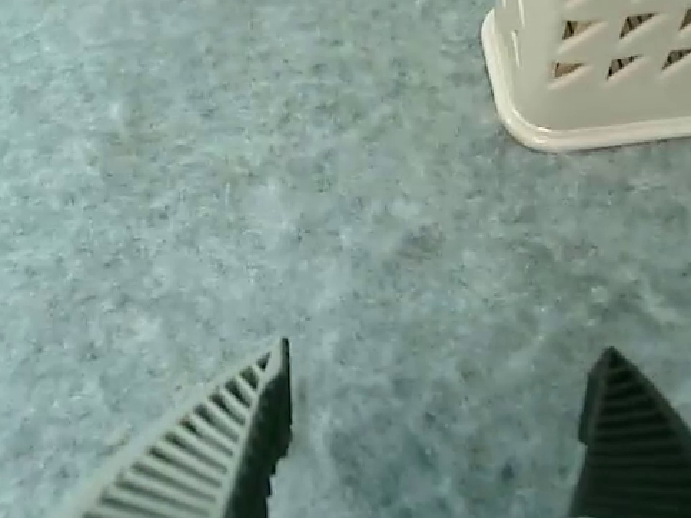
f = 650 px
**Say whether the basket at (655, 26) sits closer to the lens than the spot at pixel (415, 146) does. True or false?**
True.

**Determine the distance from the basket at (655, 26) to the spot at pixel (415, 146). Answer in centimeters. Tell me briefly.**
Estimated: 6.9cm.

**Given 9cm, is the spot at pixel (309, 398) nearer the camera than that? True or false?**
False.

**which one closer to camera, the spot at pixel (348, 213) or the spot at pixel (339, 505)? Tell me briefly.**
It's the spot at pixel (339, 505).

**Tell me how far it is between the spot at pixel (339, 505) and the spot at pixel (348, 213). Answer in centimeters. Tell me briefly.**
Best guess: 7.6cm.

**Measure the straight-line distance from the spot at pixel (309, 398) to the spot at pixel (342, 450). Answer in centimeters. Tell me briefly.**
They're about 1.5cm apart.

